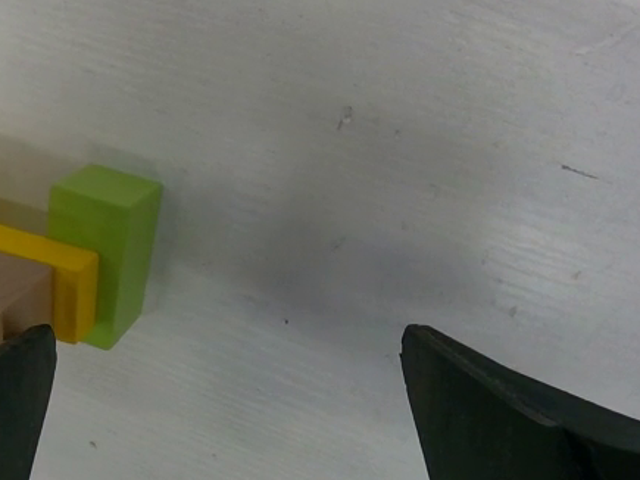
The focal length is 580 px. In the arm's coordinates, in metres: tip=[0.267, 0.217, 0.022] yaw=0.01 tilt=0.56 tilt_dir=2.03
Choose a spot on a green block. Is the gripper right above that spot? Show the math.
Green block: at (109, 249)
Where the gripper would land: (262, 272)
Error right in the image ≈ -0.039 m
Error up in the image ≈ 0.013 m
Image right, in the arm's axes = (cos(yaw), sin(yaw)) = (cos(0.01), sin(0.01)) = (1.000, 0.010)
Image up, in the arm's axes = (-sin(yaw), cos(yaw)) = (-0.010, 1.000)
Move = error right · image right + error up · image up = -0.039 · (1.000, 0.010) + 0.013 · (-0.010, 1.000) = (-0.039, 0.013) m
Goal = tip + move = (0.267, 0.217) + (-0.039, 0.013) = (0.228, 0.230) m
Distance to move = √((-0.039)² + 0.013²) = 0.041 m
Lined up (within 0.02 m)? 0.041 ≥ 0.02, so no
